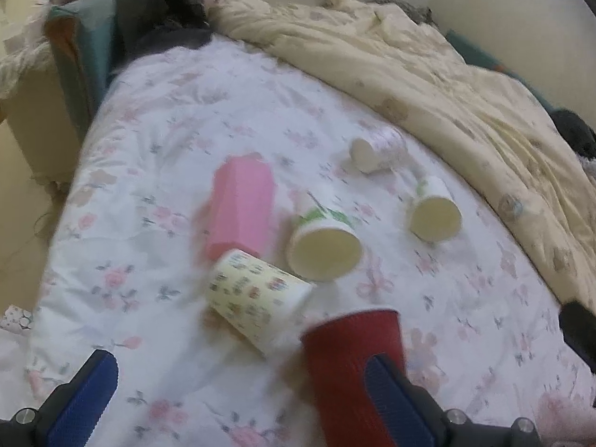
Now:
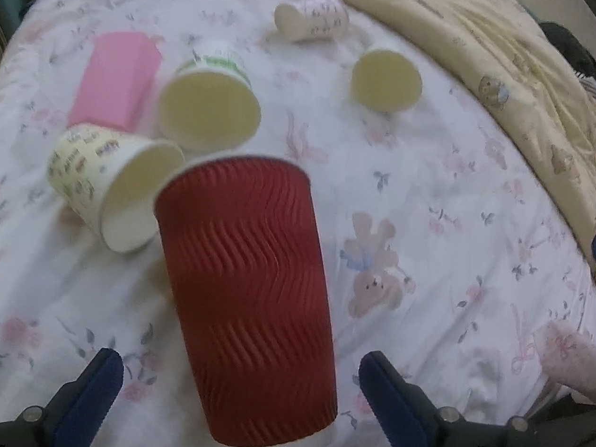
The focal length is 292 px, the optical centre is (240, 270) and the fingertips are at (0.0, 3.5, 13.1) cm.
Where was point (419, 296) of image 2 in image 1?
[450, 385]
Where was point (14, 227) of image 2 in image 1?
[149, 318]
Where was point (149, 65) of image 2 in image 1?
[269, 195]
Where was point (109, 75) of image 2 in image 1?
[249, 205]
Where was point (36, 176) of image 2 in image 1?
[168, 274]
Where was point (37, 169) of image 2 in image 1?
[168, 268]
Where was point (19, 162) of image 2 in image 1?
[144, 255]
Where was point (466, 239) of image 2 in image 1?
[483, 340]
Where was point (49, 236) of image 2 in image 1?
[193, 335]
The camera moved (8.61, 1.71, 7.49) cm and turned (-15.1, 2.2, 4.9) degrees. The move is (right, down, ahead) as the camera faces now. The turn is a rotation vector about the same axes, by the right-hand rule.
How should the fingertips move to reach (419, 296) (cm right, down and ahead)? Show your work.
Same point in image 1: (450, 385)
Lens distortion: too large to triangulate
Depth by eye ≈ 18.1 cm
Right of the camera ≈ 12.9 cm
Down from the camera ≈ 1.9 cm
Offset = (right, down, depth) - fingertips = (12.9, 1.9, 18.1) - (0.0, 3.5, 13.1) = (12.9, -1.6, 5.0) cm
Would closing now pinch that exact spot? no
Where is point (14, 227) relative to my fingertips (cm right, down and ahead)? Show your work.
Same point in image 1: (149, 318)
Lens distortion: too large to triangulate
Depth by eye ≈ 17.5 cm
Right of the camera ≈ -17.5 cm
Down from the camera ≈ -3.3 cm
Offset = (right, down, depth) - fingertips = (-17.5, -3.3, 17.5) - (0.0, 3.5, 13.1) = (-17.5, -6.8, 4.4) cm
Would closing now pinch that exact spot? no
